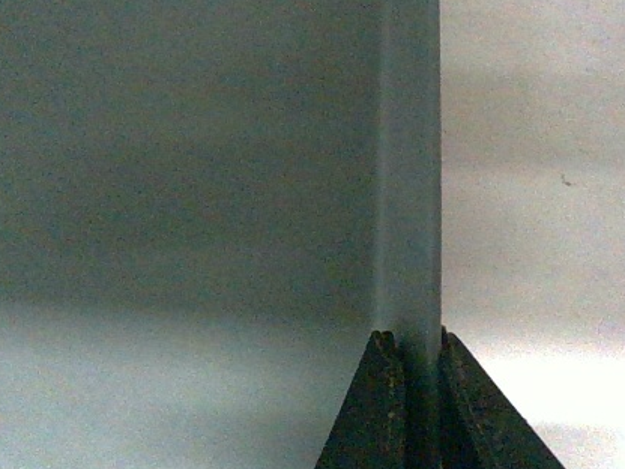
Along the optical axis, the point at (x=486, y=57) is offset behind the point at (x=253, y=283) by 0.8in.
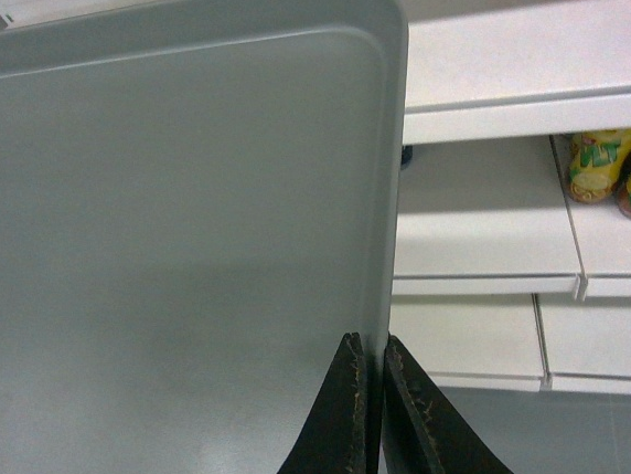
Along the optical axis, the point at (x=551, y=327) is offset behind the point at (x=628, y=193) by 6.1in.
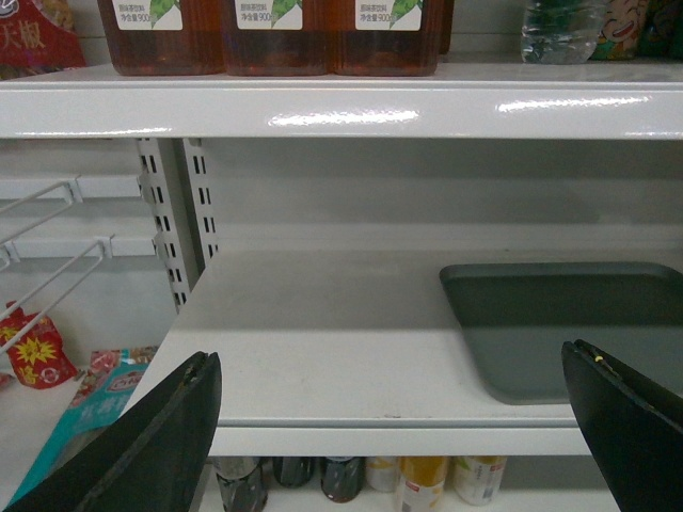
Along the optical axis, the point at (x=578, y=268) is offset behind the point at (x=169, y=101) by 15.5in.
